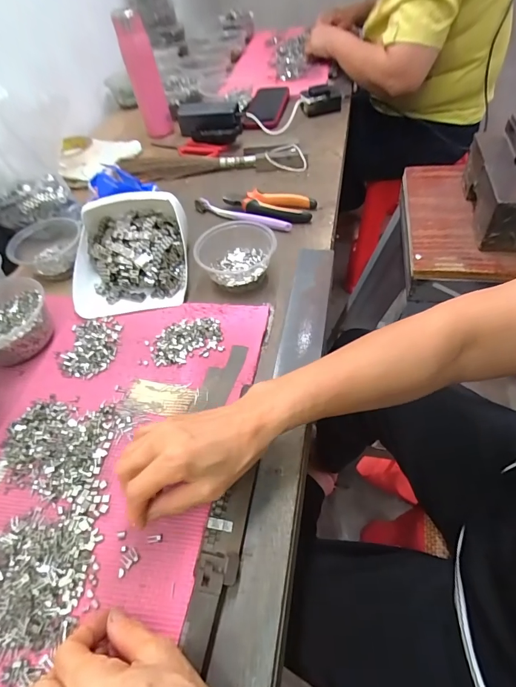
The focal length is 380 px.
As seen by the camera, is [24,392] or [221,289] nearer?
[24,392]

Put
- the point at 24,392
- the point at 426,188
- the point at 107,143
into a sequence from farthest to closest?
the point at 107,143
the point at 426,188
the point at 24,392

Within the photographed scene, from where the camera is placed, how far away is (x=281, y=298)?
49.7cm

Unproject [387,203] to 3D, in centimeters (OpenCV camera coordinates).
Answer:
(40.2, -43.4, 118.2)

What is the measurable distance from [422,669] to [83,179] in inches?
35.08

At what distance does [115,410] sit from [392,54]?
0.971m

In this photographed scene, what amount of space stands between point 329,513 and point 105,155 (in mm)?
995

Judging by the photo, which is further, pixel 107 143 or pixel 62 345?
pixel 107 143

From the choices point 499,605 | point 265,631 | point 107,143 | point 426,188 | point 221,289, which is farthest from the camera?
point 107,143

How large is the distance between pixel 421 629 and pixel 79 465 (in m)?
0.390

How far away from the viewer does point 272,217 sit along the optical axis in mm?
591

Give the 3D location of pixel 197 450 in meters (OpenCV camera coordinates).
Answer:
(-0.044, 0.079, 0.281)

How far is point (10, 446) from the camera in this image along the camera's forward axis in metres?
0.389

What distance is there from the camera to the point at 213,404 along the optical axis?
0.403 meters

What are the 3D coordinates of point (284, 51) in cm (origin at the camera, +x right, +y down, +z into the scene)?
(8.3, -89.5, 117.0)

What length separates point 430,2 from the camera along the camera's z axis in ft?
2.581

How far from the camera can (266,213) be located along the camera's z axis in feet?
1.983

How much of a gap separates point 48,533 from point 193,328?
248 millimetres

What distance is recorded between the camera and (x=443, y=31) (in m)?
0.817

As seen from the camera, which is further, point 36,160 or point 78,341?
point 36,160

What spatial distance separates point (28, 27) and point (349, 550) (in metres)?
1.341

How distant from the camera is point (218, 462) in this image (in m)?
0.284

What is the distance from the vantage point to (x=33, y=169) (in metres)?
0.625
